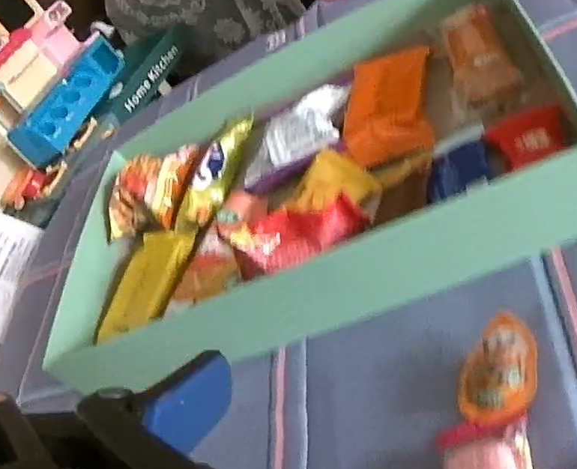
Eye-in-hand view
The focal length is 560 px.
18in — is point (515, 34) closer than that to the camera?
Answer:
yes
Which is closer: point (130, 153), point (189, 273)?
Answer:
Looks like point (189, 273).
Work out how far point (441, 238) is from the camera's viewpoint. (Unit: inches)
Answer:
Point (441, 238) sits about 10.0in away.
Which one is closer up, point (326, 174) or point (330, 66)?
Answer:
It's point (326, 174).
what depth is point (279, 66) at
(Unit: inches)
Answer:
18.0in from the camera.
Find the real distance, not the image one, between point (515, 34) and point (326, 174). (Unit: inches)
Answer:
About 6.2in apart.
